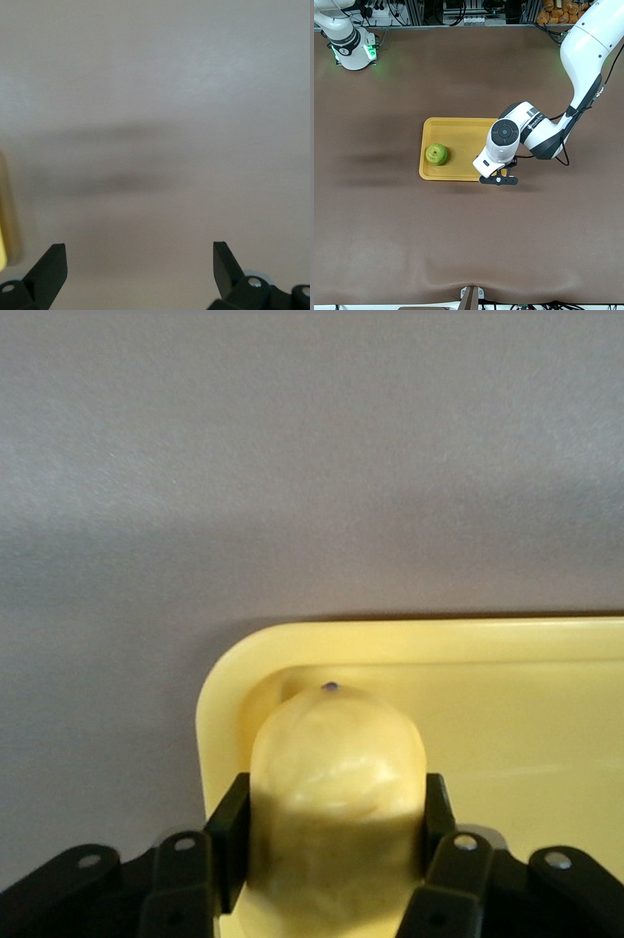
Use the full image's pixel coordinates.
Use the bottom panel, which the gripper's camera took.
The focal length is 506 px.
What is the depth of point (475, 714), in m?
0.179
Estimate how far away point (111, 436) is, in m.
0.155
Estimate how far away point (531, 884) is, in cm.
10.7
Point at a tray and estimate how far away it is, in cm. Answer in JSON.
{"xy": [575, 705], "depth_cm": 18.0}
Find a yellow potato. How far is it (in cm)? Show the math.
Pixel: (334, 769)
Edges: (251, 806), (422, 820)
Size in the image = sqrt((422 - 251)**2 + (820 - 806)**2) = 172 px
Physical size ~ 4.5 cm
Depth = focal length * physical size / size in the image = 506 * 4.5 / 172 = 13.2 cm
